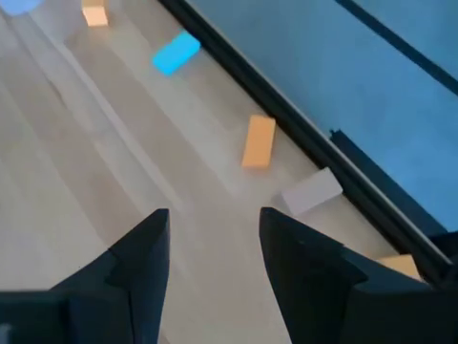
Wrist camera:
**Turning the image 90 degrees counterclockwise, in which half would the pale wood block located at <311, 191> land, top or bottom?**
top

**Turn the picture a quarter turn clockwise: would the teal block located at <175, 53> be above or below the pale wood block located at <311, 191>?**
above

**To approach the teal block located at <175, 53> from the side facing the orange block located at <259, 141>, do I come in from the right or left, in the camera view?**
right

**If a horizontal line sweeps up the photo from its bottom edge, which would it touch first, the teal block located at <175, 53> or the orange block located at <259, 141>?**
the orange block

